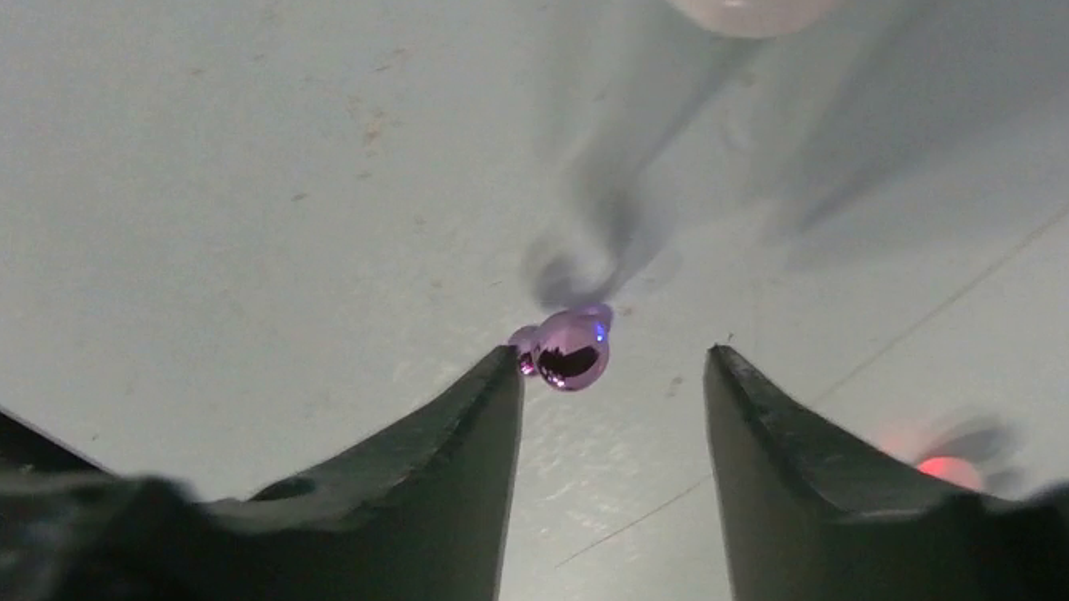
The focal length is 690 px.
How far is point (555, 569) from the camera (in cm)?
23.7
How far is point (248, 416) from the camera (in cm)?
21.9
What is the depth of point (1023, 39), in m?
0.127
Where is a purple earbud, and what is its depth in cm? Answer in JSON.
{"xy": [561, 347], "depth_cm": 16.6}
